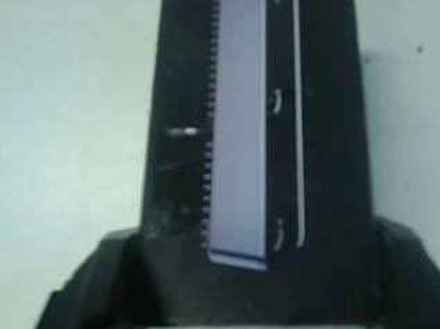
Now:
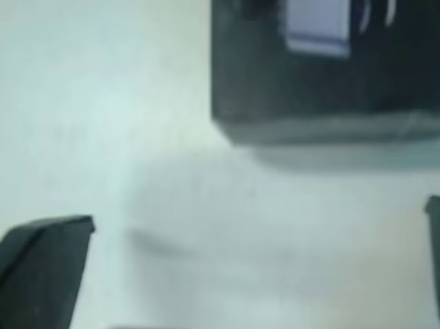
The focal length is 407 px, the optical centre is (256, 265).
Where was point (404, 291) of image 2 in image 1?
out of view
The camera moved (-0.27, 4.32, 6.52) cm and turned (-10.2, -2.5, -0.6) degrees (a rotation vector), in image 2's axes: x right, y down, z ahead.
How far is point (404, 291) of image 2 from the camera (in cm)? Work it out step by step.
In image 1: out of view, so can't triangulate
Depth by eye: about 11.5 cm
